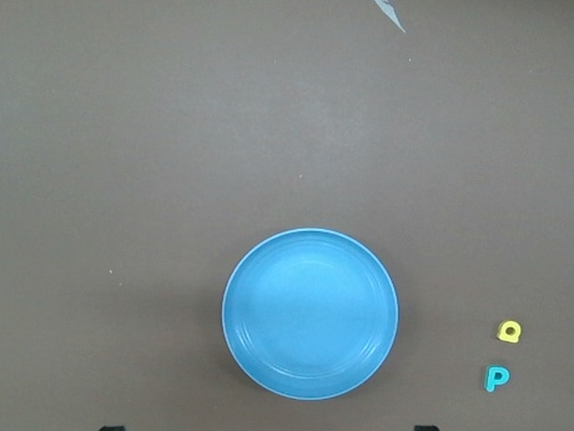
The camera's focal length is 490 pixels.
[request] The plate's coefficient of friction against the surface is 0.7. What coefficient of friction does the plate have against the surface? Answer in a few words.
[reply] It is 0.7.
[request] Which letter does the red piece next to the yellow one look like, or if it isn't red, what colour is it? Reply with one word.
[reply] Blue
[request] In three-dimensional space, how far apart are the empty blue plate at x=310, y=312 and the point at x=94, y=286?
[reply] 253 mm
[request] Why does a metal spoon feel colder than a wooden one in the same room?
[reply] Metal conducts heat away from your hand faster than wood does.
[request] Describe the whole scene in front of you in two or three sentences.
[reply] I'm looking down at a plain grey-brown surface with an empty blue plate on it. To the right of the plate are two small letter-shaped pieces, one yellow and one light blue. There are a few tiny pale specks on the surface and a light grey patch at the top edge.
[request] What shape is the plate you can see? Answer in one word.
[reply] Round
